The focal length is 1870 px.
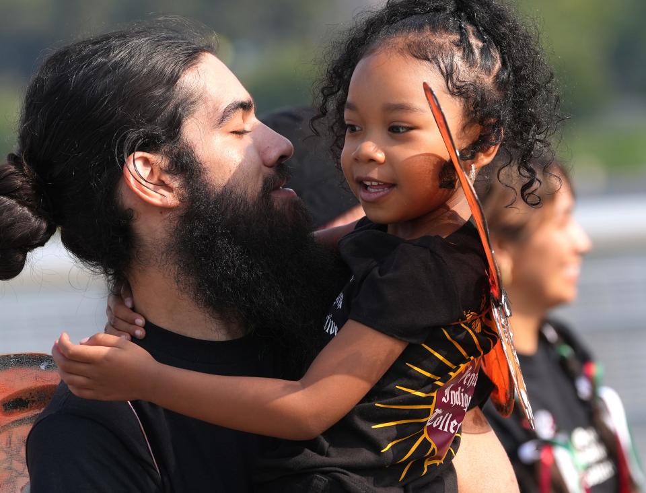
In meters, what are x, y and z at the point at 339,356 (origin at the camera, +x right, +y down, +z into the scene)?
(0.04, 0.26, 4.37)

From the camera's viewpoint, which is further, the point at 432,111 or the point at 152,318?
the point at 152,318

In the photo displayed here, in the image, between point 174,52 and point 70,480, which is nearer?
point 70,480

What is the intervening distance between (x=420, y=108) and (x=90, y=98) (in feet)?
3.83

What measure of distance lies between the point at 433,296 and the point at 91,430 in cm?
96

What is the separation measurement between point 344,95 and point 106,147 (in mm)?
703

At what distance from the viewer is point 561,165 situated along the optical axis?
746 centimetres

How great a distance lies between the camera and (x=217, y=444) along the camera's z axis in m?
4.85

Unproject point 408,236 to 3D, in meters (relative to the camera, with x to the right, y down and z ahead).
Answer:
(0.22, -0.03, 4.85)

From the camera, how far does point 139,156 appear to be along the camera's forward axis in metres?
5.29

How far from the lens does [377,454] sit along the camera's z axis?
4.52 meters

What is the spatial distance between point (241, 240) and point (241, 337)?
0.29 metres

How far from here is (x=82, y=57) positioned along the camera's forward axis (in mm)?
5434

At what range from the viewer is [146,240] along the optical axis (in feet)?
17.7

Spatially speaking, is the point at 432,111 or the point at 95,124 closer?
the point at 432,111

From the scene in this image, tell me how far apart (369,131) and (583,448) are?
3.43 meters

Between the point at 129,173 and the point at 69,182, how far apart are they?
0.22 metres

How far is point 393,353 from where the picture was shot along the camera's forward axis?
14.3 feet

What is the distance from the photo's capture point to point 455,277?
4395 mm

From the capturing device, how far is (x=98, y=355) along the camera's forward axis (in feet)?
14.3

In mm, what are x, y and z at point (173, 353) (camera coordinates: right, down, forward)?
(-402, 289, 5031)
